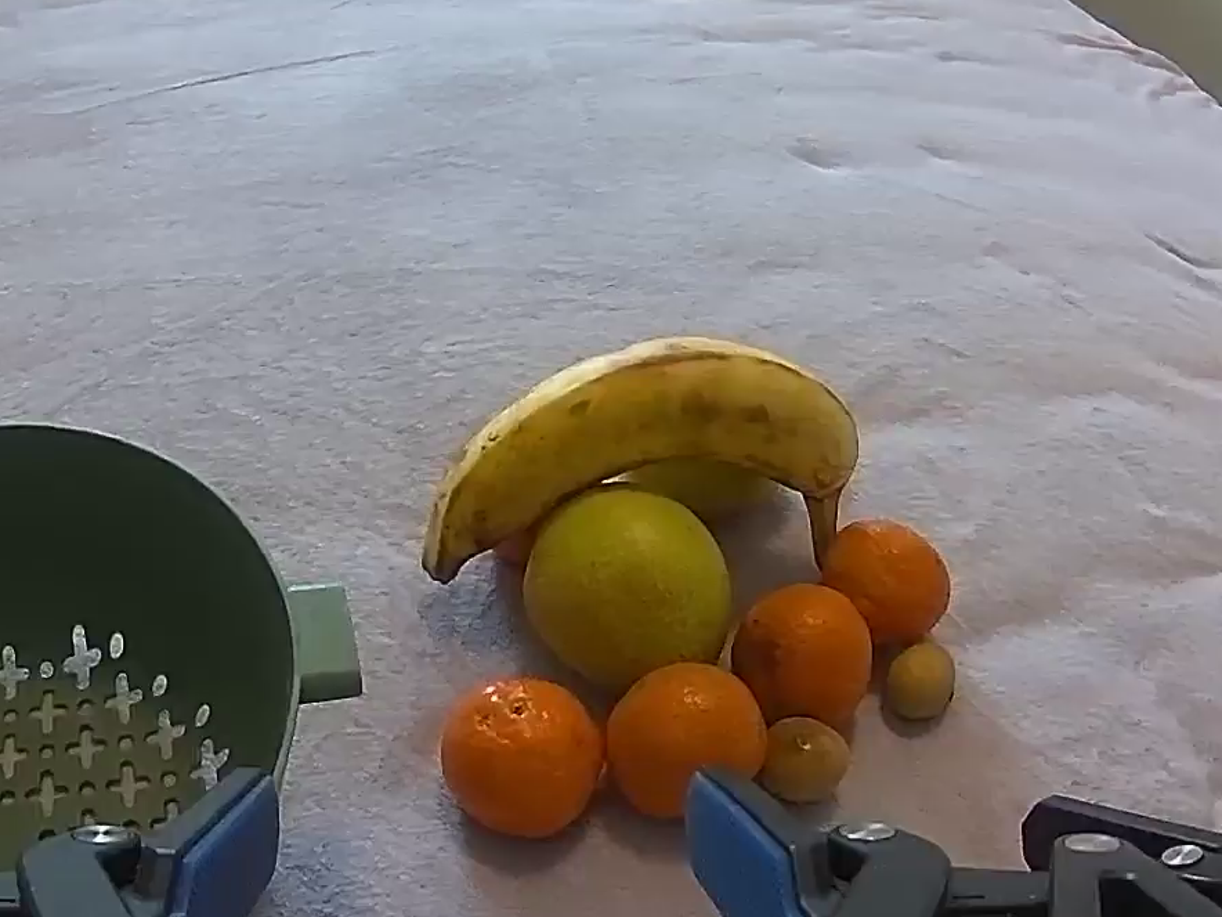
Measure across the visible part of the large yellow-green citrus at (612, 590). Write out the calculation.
Physical size ≈ 6.4 cm
Edge pixels: (526, 621), (722, 552)
Apparent size = √((722 - 526)² + (621 - 552)²) = 208 px
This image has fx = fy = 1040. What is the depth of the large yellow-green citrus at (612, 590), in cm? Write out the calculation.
Distance from the camera = focal length × physical size / apparent size = 1040 × 6.4 / 208 = 32.0 cm
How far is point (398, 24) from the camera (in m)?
0.733
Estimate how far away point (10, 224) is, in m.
0.522
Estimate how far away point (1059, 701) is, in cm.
32.3
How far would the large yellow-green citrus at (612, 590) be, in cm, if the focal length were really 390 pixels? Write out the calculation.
Distance from the camera = focal length × physical size / apparent size = 390 × 6.4 / 208 = 12.0 cm
